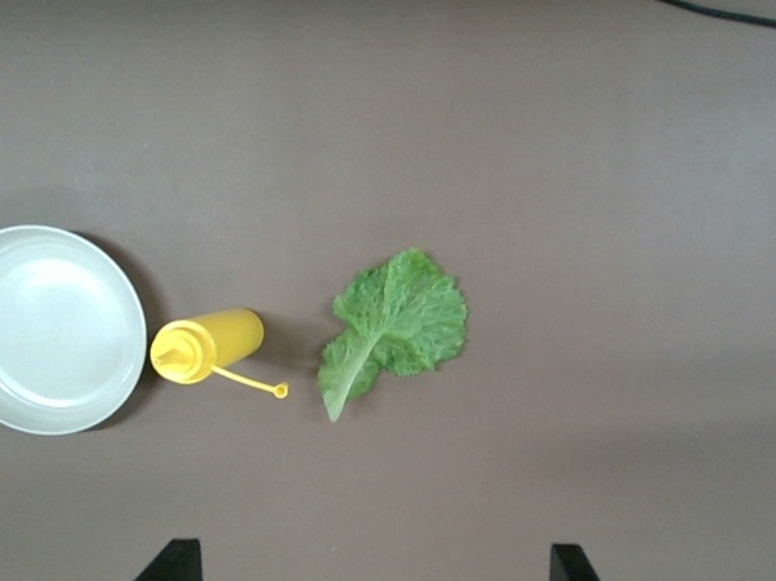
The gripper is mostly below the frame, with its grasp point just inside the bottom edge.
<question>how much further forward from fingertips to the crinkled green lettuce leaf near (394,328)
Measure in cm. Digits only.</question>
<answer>39.4</answer>
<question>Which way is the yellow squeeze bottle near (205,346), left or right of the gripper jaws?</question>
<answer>left</answer>
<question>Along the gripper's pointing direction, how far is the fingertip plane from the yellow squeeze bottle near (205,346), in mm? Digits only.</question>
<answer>281</answer>
